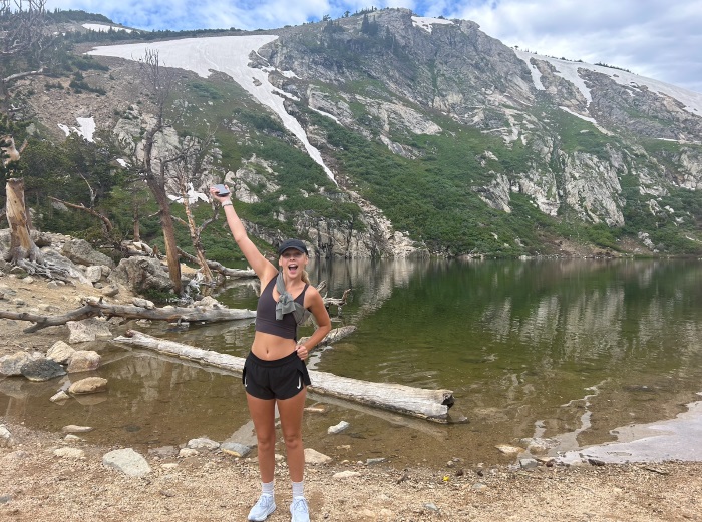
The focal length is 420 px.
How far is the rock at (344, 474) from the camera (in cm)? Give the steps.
Endpoints: (332, 477), (359, 472)
Actual span ~ 38.7 cm
Span in the image = sqrt((359 - 332)**2 + (477 - 472)**2) = 27 px
Depth = focal length * actual span / span in the image = 420 * 38.7 / 27 = 602.0 cm
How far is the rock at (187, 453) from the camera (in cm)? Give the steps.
Endpoints: (178, 452), (198, 453)
Actual span ~ 31.1 cm
Span in the image = sqrt((198 - 178)**2 + (453 - 452)**2) = 20 px
Depth = focal length * actual span / span in the image = 420 * 31.1 / 20 = 653.1 cm
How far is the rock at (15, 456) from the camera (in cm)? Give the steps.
Endpoints: (3, 459), (26, 453)
Actual span ~ 33.4 cm
Span in the image = sqrt((26 - 3)**2 + (459 - 453)**2) = 24 px
Depth = focal length * actual span / span in the image = 420 * 33.4 / 24 = 584.5 cm
